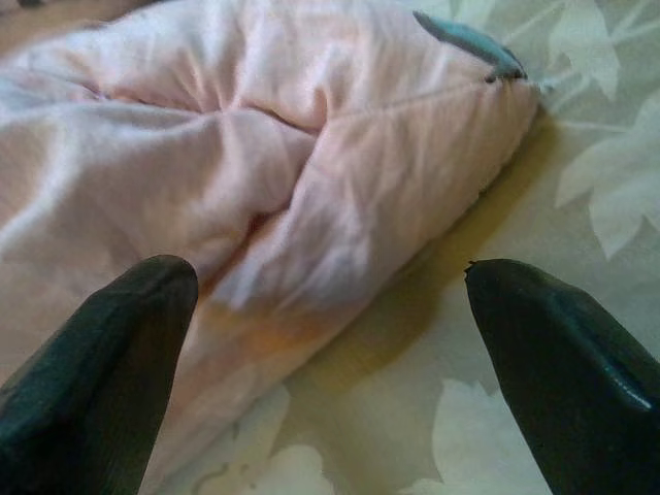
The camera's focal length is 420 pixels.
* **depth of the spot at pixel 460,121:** 10.4 cm
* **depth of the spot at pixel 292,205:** 10.7 cm
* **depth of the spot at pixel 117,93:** 11.0 cm
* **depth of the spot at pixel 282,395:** 13.4 cm
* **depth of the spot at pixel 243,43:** 11.8 cm
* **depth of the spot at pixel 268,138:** 10.9 cm
